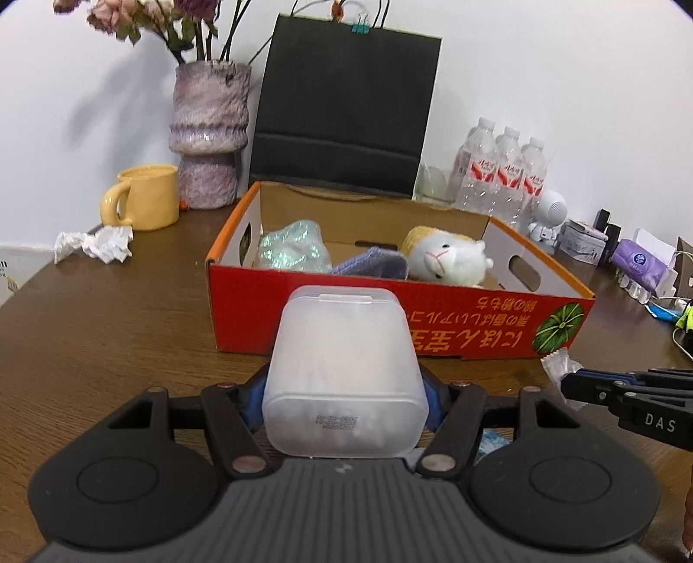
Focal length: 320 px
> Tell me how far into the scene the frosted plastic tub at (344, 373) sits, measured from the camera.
Approximately 11.2 cm.
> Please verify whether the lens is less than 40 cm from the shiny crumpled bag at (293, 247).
Yes
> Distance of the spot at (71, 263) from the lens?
That's 28.2 cm.
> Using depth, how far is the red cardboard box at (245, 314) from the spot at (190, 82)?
Around 39.5 cm.
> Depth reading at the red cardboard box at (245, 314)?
Looks like 20.1 cm.
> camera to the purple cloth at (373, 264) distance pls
It's 20.1 cm away.
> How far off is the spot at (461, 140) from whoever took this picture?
The depth is 56.0 cm.
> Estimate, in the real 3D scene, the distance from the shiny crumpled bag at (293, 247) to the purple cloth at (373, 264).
Just about 9.2 cm.
